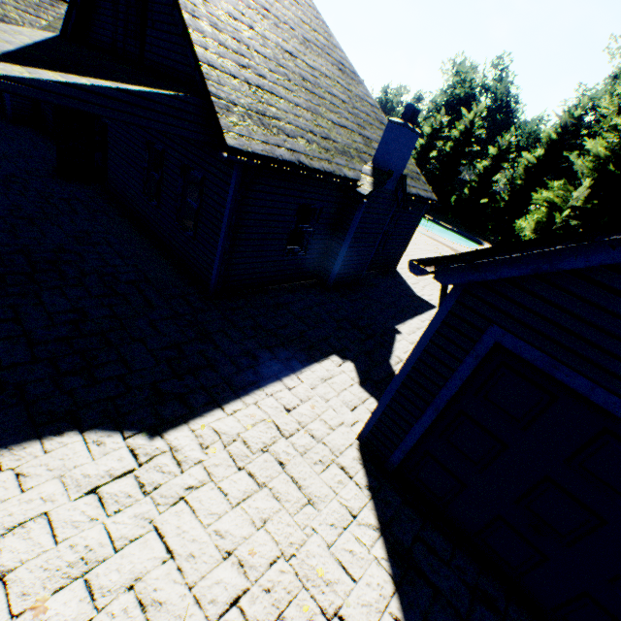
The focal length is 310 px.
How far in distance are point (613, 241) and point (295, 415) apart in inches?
185

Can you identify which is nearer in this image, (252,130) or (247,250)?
(252,130)

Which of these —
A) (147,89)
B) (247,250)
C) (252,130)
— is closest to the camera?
(147,89)

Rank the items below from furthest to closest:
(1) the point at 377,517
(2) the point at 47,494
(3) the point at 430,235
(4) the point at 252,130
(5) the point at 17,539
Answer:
(3) the point at 430,235, (4) the point at 252,130, (1) the point at 377,517, (2) the point at 47,494, (5) the point at 17,539

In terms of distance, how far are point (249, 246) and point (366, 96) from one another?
7.95 meters

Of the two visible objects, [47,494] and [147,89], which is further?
[147,89]

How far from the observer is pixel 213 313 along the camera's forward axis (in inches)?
283

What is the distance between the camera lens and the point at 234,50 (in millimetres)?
6594

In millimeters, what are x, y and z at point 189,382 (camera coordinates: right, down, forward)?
(-2065, 1236, 5309)

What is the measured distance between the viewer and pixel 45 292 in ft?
19.5

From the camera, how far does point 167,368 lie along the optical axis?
17.7ft

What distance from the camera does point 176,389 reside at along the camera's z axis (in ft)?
16.8

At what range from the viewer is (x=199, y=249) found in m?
7.79

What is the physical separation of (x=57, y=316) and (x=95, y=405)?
2.21 meters

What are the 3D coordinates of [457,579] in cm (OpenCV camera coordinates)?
(194, 355, 409)

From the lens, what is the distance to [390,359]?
8086 millimetres

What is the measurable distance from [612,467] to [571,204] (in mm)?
32986

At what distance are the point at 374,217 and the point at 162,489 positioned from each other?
353 inches

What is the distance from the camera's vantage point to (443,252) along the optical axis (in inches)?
900

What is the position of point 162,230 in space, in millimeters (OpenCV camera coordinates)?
(-4229, -2288, 8875)

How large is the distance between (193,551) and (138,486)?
3.33 feet

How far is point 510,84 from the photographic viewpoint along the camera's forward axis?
179 ft
